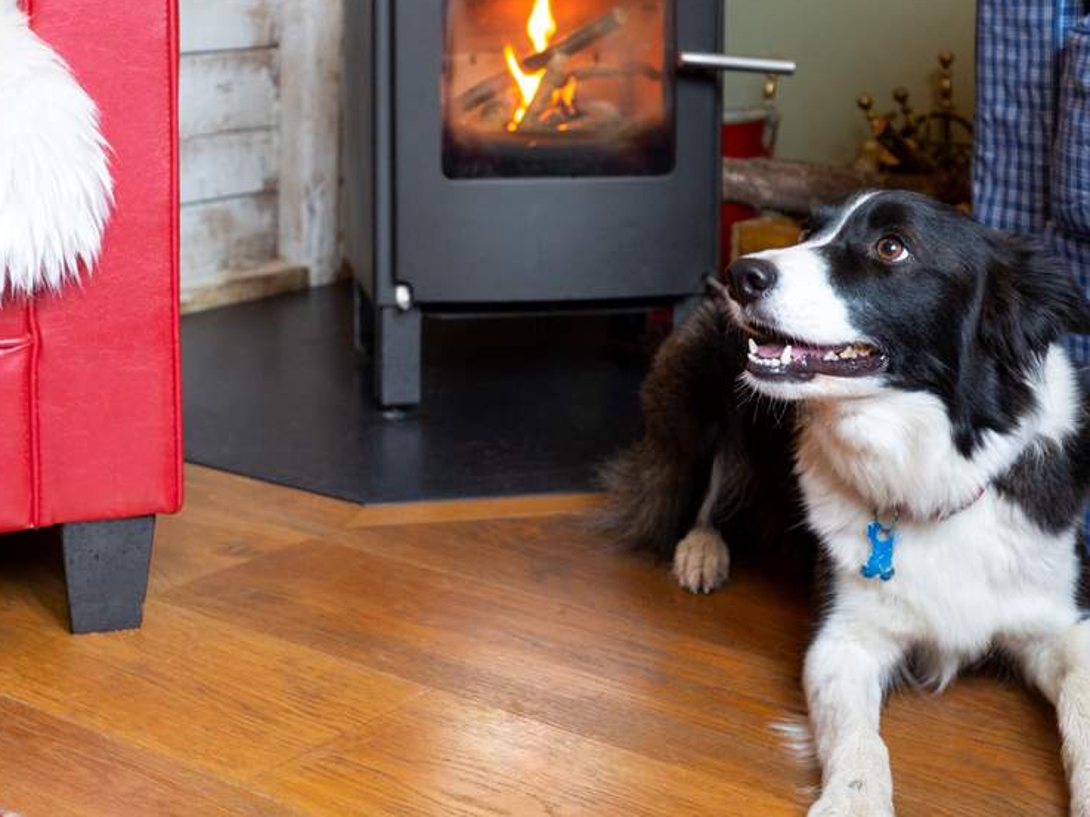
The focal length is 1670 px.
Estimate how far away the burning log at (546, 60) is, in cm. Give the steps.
Endpoints: (459, 107), (623, 15)
Physical span ≈ 28.7 cm
Span in the image = sqrt((623 - 459)^2 + (107 - 15)^2) = 188 px
Depth = focal length * physical span / span in the image = 1670 * 28.7 / 188 = 254.9 cm
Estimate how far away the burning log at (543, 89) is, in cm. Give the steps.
Endpoints: (557, 51), (524, 128)
Physical span ≈ 12.9 cm
Span in the image = sqrt((557 - 524)^2 + (128 - 51)^2) = 84 px
Depth = focal length * physical span / span in the image = 1670 * 12.9 / 84 = 256.5 cm
